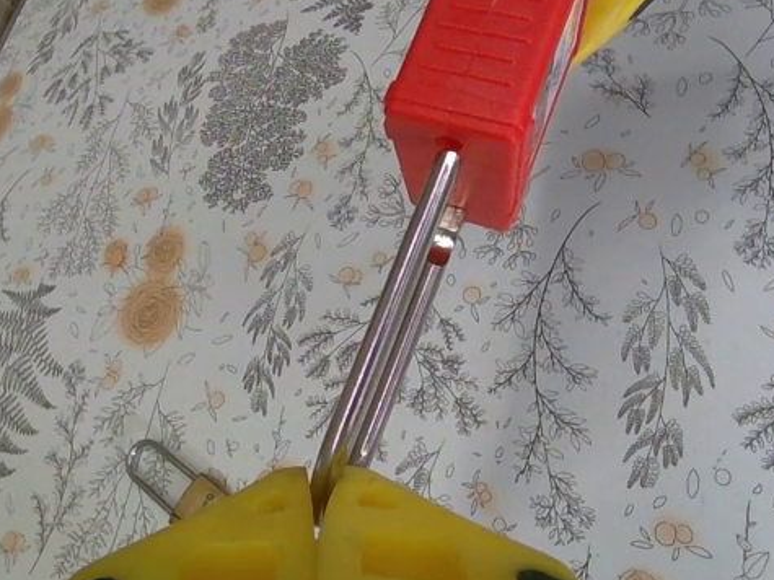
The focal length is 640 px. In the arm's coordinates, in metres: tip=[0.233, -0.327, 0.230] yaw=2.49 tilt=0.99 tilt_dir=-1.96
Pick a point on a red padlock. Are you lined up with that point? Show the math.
Red padlock: at (483, 61)
Going straight down, the gripper lands at: (504, 569)
Offset right in the image ≈ 0.036 m (measured parallel to the ground, though from here the point appears left of the landing spot)
Offset up in the image ≈ 0.054 m
Image right, in the arm's axes = (cos(yaw), sin(yaw)) = (cos(2.49), sin(2.49)) = (-0.795, 0.606)
Image up, in the arm's axes = (-sin(yaw), cos(yaw)) = (-0.606, -0.795)
Move = offset right · image right + offset up · image up = 0.036 · (-0.795, 0.606) + 0.054 · (-0.606, -0.795) = (-0.061, -0.021) m
Goal = tip + move = (0.233, -0.327) + (-0.061, -0.021) = (0.172, -0.348) m
Distance to move = √((-0.061)² + (-0.021)²) = 0.065 m
Lined up (within 0.02 m)? 0.065 ≥ 0.02, so no
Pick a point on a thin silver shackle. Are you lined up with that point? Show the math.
Thin silver shackle: at (390, 313)
Going straight down, the gripper lands at: (504, 569)
Offset right in the image ≈ 0.017 m (measured parallel to the ground, though from here the point appears left of the landing spot)
Offset up in the image ≈ 0.023 m
Image right, in the arm's axes = (cos(yaw), sin(yaw)) = (cos(2.49), sin(2.49)) = (-0.795, 0.606)
Image up, in the arm's axes = (-sin(yaw), cos(yaw)) = (-0.606, -0.795)
Move = offset right · image right + offset up · image up = 0.017 · (-0.795, 0.606) + 0.023 · (-0.606, -0.795) = (-0.027, -0.008) m
Goal = tip + move = (0.233, -0.327) + (-0.027, -0.008) = (0.206, -0.335) m
Distance to move = √((-0.027)² + (-0.008)²) = 0.028 m
Lined up (within 0.02 m)? 0.028 ≥ 0.02, so no
